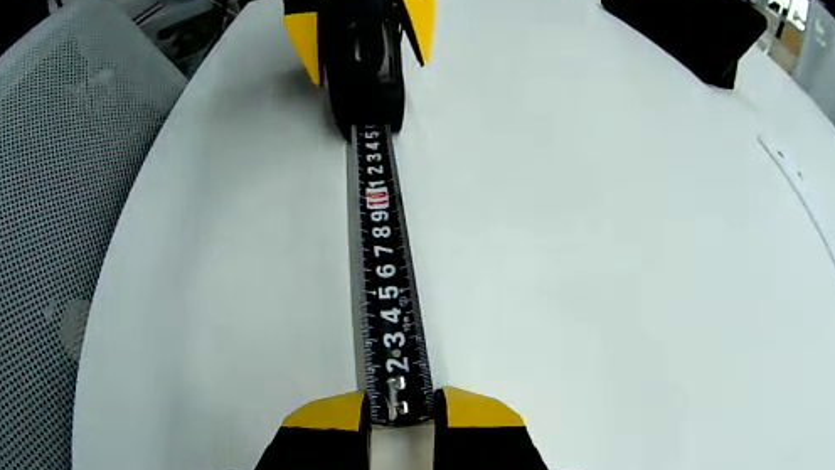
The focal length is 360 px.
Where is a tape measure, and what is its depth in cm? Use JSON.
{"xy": [396, 378], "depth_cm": 11.7}
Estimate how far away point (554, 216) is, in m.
0.176
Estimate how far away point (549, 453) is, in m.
0.107
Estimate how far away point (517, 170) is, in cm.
19.7
